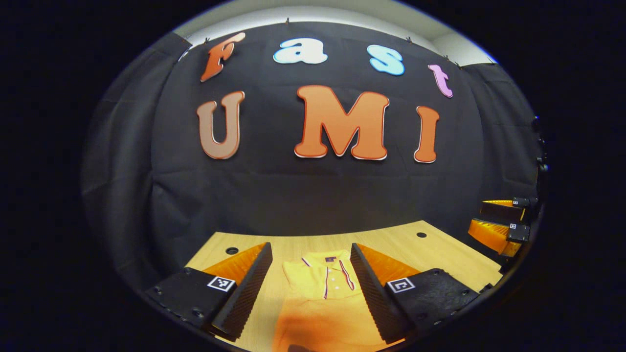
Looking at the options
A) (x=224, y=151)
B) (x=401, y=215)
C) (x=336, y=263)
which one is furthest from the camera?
(x=401, y=215)

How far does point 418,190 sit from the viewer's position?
0.65m

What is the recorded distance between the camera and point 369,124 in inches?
21.49

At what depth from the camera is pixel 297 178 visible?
23.22 inches

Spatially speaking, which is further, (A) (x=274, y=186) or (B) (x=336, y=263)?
(A) (x=274, y=186)

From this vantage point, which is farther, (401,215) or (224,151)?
(401,215)

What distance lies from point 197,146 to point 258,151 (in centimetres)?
30.1

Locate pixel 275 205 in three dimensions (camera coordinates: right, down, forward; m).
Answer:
(-0.148, 0.124, 0.610)

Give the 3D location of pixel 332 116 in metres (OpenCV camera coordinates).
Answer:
(0.074, -0.263, 0.534)

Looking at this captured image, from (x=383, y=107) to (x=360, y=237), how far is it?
0.64 m

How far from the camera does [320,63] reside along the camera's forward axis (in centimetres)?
49.3

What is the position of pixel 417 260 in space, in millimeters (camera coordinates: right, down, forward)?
(388, 341, 401)

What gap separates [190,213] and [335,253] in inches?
26.52

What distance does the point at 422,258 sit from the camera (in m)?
0.40

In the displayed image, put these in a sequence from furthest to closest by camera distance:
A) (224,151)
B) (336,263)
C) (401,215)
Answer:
(401,215) > (224,151) > (336,263)

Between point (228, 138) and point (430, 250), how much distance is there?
96.2cm

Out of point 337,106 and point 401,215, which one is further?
point 401,215

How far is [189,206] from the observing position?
551mm

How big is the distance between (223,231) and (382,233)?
0.75 metres

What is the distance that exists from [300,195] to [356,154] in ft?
0.93

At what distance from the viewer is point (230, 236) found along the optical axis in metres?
0.60

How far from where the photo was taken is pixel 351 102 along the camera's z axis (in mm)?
533

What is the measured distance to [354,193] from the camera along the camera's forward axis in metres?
0.62
